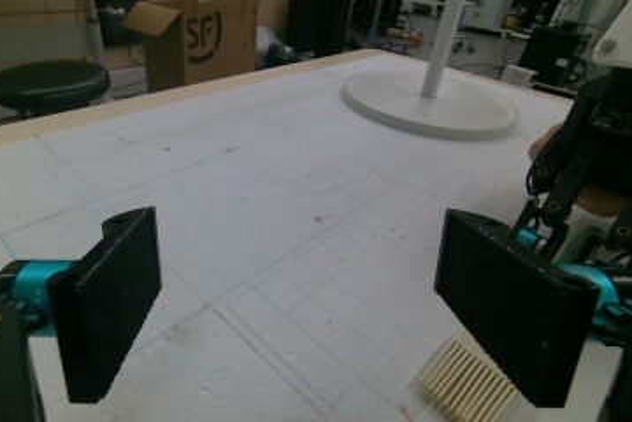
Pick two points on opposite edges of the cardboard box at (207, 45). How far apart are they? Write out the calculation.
Real size ≈ 55.2 cm
Endpoints: (144, 45), (255, 45)
Size in the image = 255 - 144 = 111 px
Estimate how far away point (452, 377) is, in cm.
17.4
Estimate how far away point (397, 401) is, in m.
0.166
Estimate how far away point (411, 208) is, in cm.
28.9
